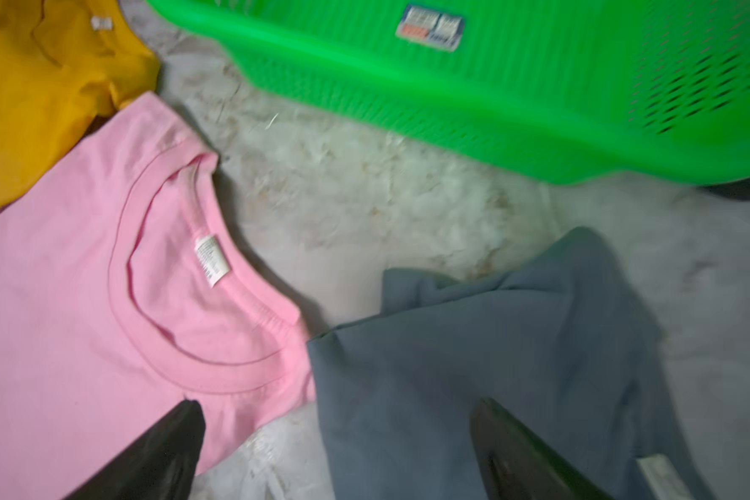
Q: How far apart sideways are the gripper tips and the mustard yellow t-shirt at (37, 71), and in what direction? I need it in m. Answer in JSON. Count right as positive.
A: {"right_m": -0.268}
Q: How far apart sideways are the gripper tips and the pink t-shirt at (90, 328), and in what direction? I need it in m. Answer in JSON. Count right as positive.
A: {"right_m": -0.197}
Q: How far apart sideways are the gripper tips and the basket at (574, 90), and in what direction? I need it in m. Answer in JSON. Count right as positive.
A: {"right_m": 0.193}
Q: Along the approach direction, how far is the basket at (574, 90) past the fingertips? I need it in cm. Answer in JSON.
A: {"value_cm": 20.5}
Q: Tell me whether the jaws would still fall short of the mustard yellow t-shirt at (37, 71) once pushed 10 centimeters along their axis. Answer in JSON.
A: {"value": true}
